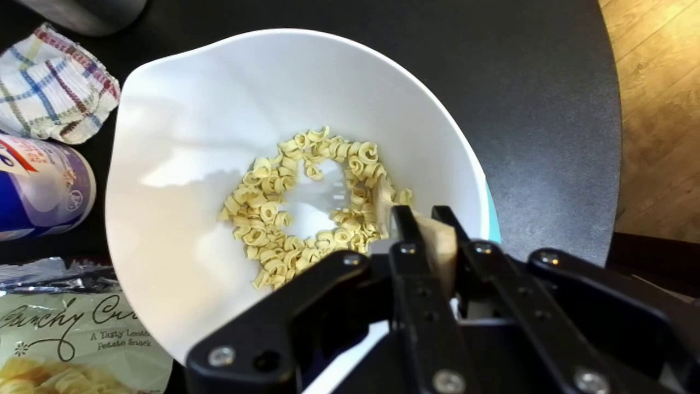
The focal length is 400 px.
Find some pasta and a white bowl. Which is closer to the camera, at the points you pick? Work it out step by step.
Pasta: pixel (285, 253), depth ≈ 42.3 cm
White bowl: pixel (222, 99), depth ≈ 34.8 cm
Compare the depths: 34.8 < 42.3
Answer: white bowl
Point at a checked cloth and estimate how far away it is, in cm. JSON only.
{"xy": [59, 88], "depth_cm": 48.0}
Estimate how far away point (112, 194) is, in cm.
30.3
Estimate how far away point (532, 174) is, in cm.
45.6
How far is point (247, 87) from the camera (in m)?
0.348
